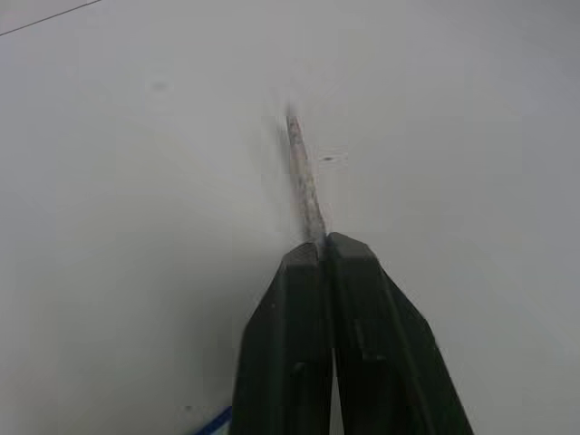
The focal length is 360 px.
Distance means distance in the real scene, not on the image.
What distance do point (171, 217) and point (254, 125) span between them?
4.5cm

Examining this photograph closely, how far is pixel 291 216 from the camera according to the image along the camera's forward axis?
0.364 feet

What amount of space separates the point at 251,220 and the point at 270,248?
0.011m

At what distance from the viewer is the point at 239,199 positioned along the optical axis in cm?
11.5

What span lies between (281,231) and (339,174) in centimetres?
2.8

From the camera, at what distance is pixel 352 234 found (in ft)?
0.350

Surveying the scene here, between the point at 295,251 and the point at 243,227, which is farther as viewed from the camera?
the point at 243,227

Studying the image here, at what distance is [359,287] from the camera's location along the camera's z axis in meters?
0.068

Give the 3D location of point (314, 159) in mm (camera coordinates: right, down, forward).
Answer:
(8, -19, 122)

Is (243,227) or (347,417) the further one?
(243,227)

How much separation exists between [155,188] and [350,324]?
0.084 meters

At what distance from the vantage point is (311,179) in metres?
0.115

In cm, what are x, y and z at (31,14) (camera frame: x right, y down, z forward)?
(-13.0, -10.1, 17.8)

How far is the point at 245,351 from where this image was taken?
2.43 inches

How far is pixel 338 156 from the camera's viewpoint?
0.122 meters

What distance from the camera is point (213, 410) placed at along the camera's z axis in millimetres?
86

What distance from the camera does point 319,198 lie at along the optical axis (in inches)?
4.46

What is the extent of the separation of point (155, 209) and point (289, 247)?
0.046 m

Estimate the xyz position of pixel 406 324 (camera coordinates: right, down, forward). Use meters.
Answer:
(0.021, 0.020, 0.064)
